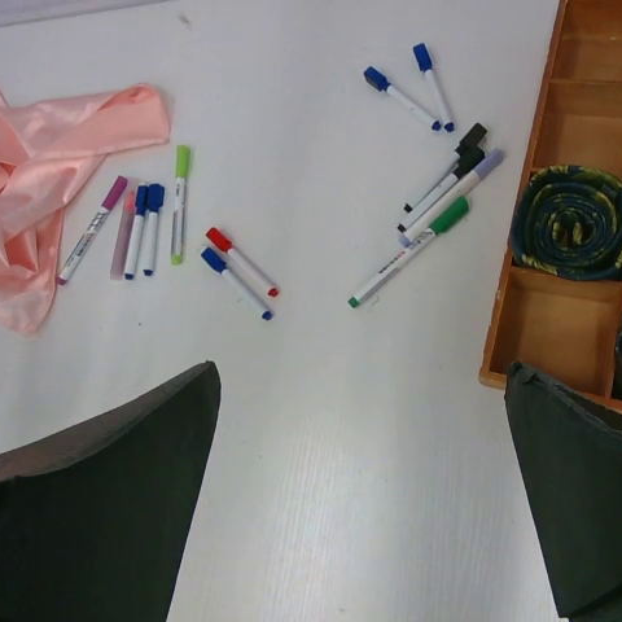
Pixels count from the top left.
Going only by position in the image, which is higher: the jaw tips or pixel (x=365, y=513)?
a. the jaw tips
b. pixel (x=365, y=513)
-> a
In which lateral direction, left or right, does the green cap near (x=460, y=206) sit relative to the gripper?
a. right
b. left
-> a
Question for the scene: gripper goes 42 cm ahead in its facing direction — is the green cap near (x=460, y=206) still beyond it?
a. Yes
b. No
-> b
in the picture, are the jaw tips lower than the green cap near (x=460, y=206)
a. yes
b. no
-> a
